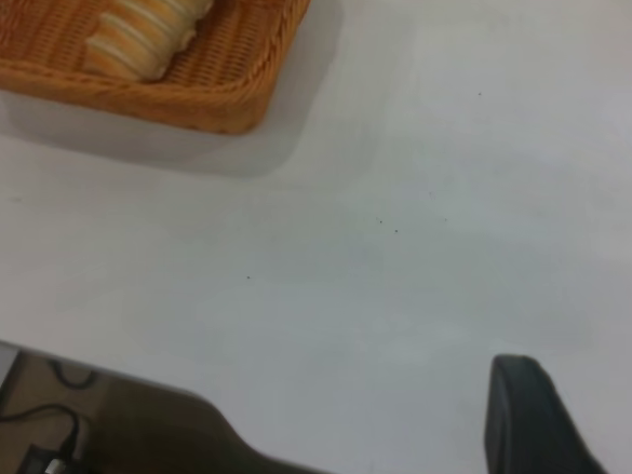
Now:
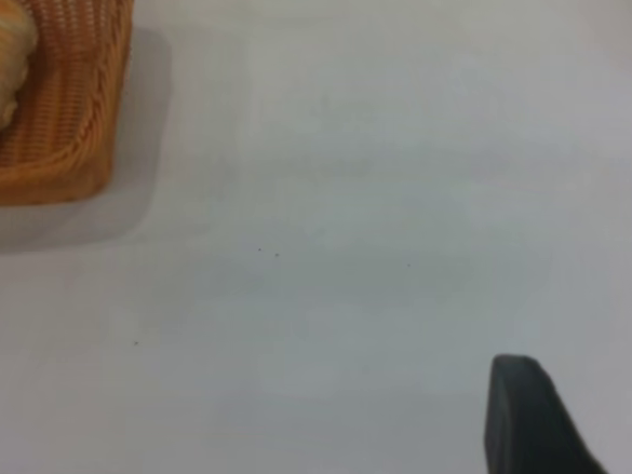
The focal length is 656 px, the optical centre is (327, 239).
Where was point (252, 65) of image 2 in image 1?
[418, 44]
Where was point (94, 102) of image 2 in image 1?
[271, 45]
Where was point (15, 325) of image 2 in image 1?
[148, 232]
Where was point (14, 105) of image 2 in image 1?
[193, 33]
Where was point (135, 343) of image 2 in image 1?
[248, 277]
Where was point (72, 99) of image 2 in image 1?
[245, 41]
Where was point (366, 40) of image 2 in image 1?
[538, 44]
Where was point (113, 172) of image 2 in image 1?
[265, 116]
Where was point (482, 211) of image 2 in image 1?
[616, 240]
